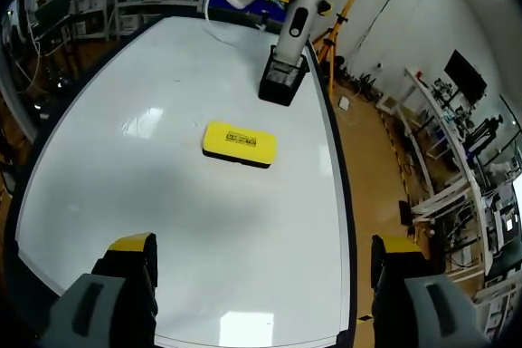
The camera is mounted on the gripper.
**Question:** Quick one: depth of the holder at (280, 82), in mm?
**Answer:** 356 millimetres

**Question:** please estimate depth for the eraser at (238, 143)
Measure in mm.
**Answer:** 283 millimetres

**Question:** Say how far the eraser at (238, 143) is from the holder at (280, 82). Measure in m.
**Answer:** 0.161 metres

